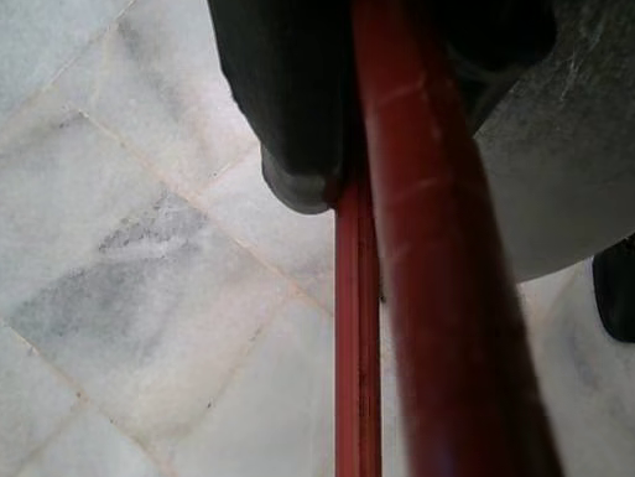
If you measured straight from pixel (x=131, y=66) to pixel (x=178, y=149) with a ruler, what would you get, in cm? Reply in plain English. Approximately 12.9 cm.
what depth is pixel (x=131, y=66) at
Measure in cm. Reply in plain English. It's 63.1 cm away.
Which is nearest the camera out of pixel (x=170, y=449) and pixel (x=430, y=210)? Reply in plain English. Pretty sure it's pixel (x=430, y=210).
Distance from pixel (x=430, y=210) to pixel (x=71, y=219), in cm? Reply in plain English. Just about 62.0 cm.
Next, the distance between pixel (x=126, y=337) and pixel (x=170, y=449). Measure in cm. Reply in plain English. Around 13.1 cm, point to point.
Give me the range from the camera to pixel (x=178, y=149). Measure in cm. Reply in plain English. Somewhere near 60.5 cm.
How far away from the viewer does pixel (x=71, y=219) sit, in cm? Reply in plain English. Estimated at 59.5 cm.
